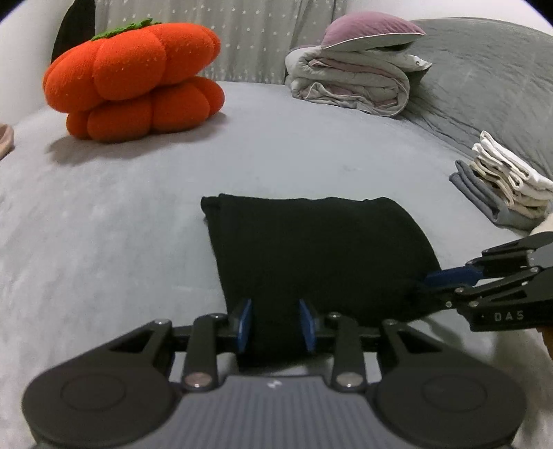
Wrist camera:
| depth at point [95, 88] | 27.8 cm |
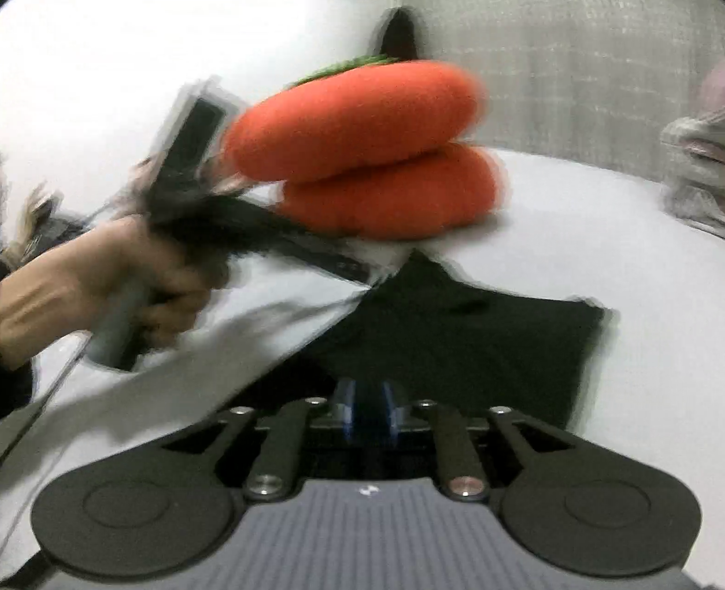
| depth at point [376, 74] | 34.7 cm |
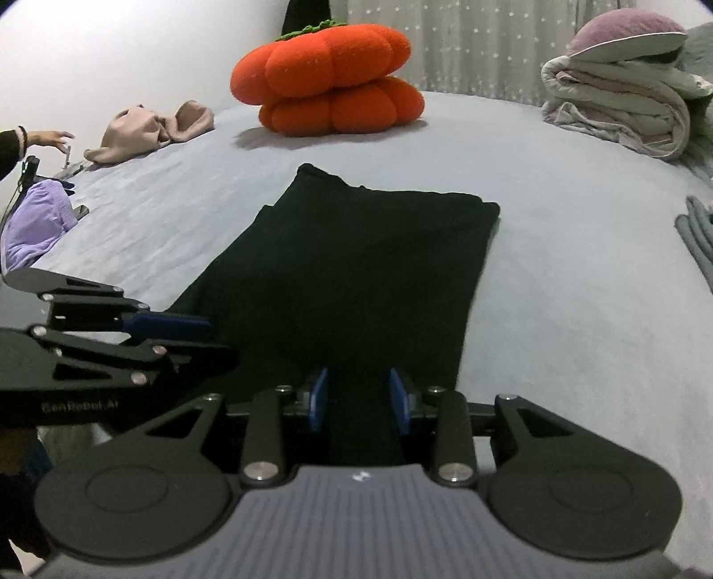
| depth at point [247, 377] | 15.7 cm |
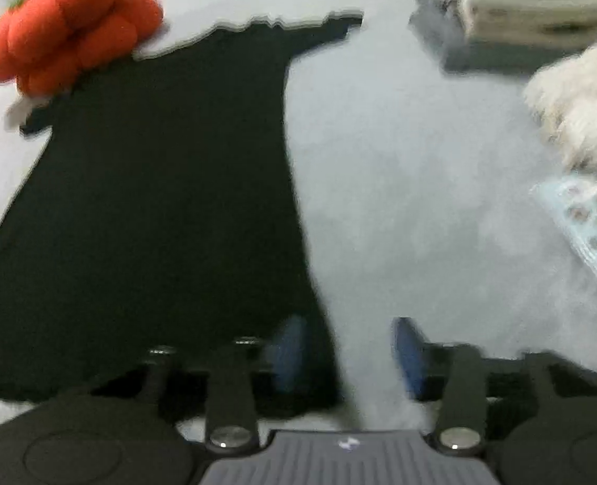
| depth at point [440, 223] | 24.2 cm |
